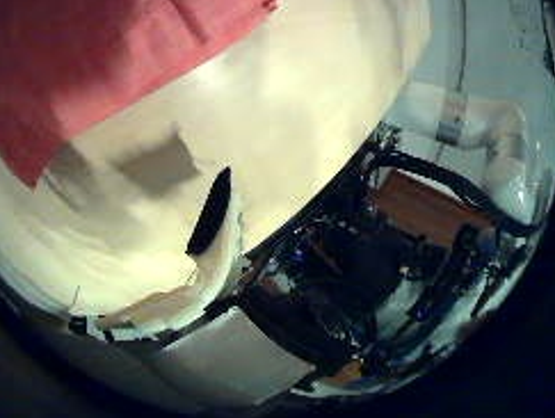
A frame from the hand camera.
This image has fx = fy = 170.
Judging by depth only, is the spot at pixel 256,14 nearer to the viewer than the spot at pixel 320,28? -> Yes.
Which has more distance from the camera: the spot at pixel 208,87 or the spot at pixel 316,158? -> The spot at pixel 316,158.
From where this photo was taken, how far away is the spot at pixel 229,92? -> ~6.4 cm.
How far apart are the spot at pixel 282,10 and the spot at pixel 174,163 in real space, point to point? -> ~9.7 cm.
distance from camera to the spot at pixel 174,163? -> ~7.5 cm.
What's the 3D distance the spot at pixel 229,92 to the spot at pixel 256,14? -> ~4.0 cm.
